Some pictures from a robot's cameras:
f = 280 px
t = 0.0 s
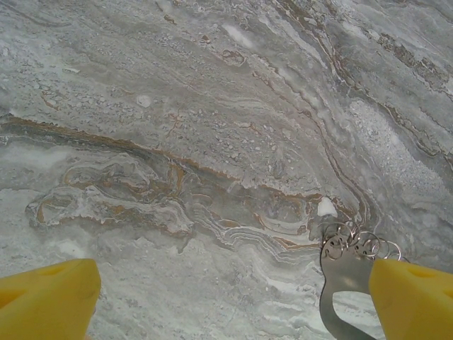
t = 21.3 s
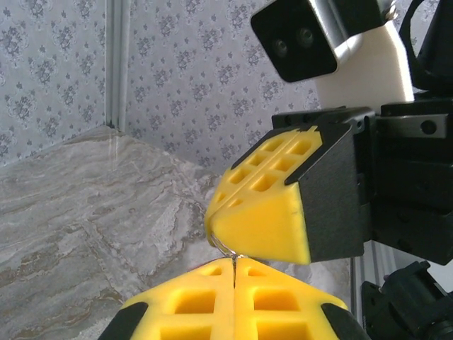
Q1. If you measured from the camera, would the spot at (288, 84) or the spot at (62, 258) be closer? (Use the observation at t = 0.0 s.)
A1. spot at (62, 258)

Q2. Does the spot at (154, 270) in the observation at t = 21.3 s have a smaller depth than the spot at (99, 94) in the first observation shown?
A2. No

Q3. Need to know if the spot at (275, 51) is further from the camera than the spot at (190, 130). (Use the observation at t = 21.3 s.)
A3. No

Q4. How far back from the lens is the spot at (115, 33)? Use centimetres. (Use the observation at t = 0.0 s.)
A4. 21.9

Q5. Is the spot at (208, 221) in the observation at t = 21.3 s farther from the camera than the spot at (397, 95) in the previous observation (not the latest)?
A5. No

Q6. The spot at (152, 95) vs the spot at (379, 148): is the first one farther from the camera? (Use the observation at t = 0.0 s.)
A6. No

